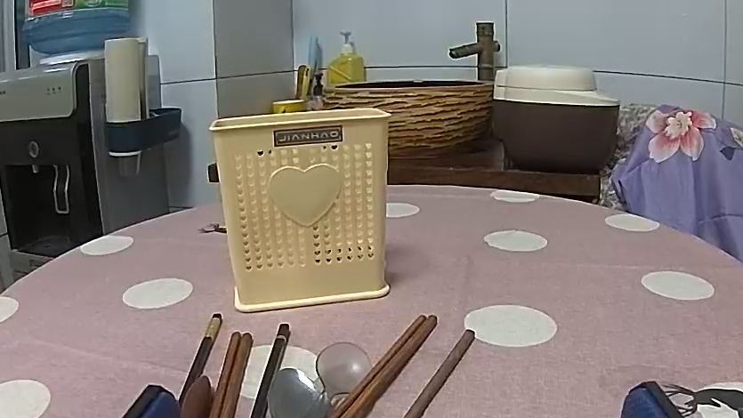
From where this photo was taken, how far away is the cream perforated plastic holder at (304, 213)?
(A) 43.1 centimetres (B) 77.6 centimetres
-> A
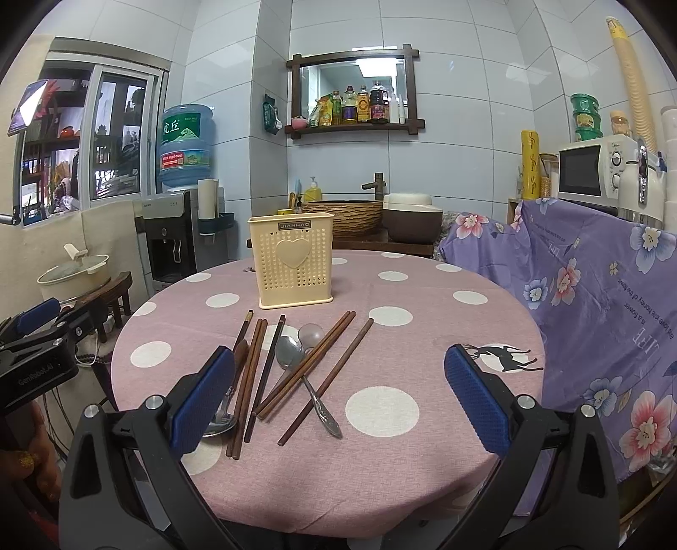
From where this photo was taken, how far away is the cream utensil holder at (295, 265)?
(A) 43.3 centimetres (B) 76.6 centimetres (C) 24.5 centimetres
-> A
